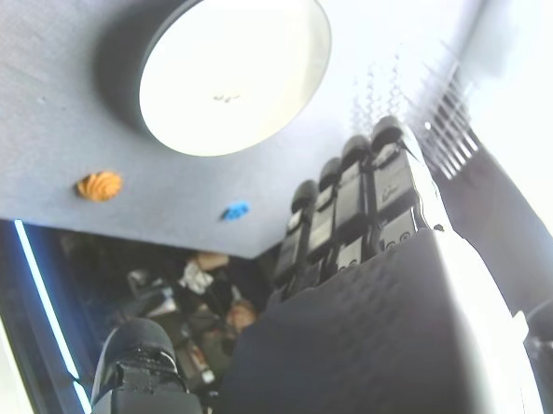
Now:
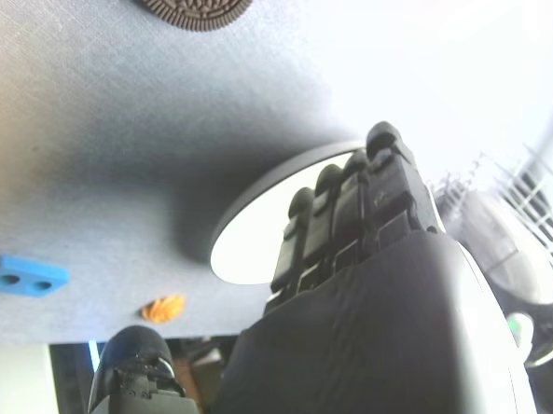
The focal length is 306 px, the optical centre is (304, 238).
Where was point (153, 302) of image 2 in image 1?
[89, 176]
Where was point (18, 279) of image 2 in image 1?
out of view
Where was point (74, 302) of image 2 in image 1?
[4, 157]
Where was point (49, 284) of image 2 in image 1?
out of view
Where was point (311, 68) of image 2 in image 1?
out of view
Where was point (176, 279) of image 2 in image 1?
[110, 147]
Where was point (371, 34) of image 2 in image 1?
out of view
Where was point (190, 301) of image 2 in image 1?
[129, 185]
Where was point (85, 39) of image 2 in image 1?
out of view
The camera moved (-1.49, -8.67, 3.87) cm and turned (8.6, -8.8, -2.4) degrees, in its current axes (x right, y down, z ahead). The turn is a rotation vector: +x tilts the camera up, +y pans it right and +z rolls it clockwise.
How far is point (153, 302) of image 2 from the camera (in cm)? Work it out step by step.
Match in image 1: (89, 176)
Lens distortion: small
With the camera's turn undone = (89, 176) rotated by (-8.6, 8.8, 2.4) degrees = (158, 219)
Parallax in y = 219 - 302 = -83 px
Pixels from centre = 219 - 238 = -19 px
Depth = (focal length · move down - pixels from centre · move ahead) / parallax = (306 · (-8.67) - (-19) · 3.87) / (-83) = (-2653.02 - (-73.53)) / (-83) = -2579.49 / (-83) = 31.1 cm
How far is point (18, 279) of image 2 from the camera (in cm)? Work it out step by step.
Match in image 1: out of view, so can't triangulate
Estimated depth ≈ 17.9 cm
